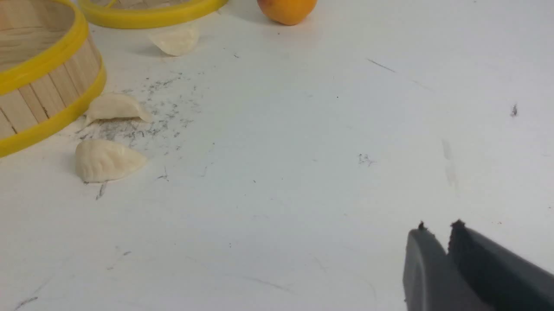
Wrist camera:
Distance from camera to the point at [523, 236]: does it exceed 20 cm? (Y/N)
Y
Using depth, how far is the point at [212, 65] from the point at [248, 261], in cm? No need to be exact. Just the number.
27
what's the real distance the point at [26, 161] to the point at [314, 204]
(Unit: cm) No need to be exact. Just the number.
26
Let me know the depth of the point at [26, 161]. (Unit: cm) No need to be exact. Just the number.
34
Does the point at [212, 65] sit beyond the 34 cm mark from the camera? (Y/N)
Y
What's the as-the-crow-flies distance from the point at [523, 236] to the point at [242, 68], in cm? No need to be exact. Just the number.
32
How much further away from here is the point at [242, 68] than the point at [314, 204], in cm? No need to be exact. Just the number.
15
is the camera less than 17 cm away from the point at [451, 159]
(Y/N)
N
